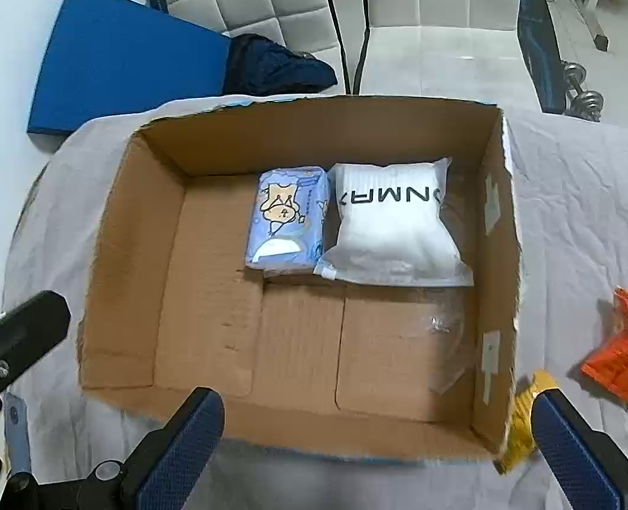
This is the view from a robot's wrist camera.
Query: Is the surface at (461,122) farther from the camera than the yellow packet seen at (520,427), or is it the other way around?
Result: surface at (461,122)
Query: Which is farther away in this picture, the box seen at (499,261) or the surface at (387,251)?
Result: surface at (387,251)
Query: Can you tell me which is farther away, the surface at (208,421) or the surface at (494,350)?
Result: surface at (494,350)
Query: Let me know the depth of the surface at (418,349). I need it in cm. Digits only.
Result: 29.9
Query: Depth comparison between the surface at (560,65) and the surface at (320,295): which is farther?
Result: surface at (560,65)
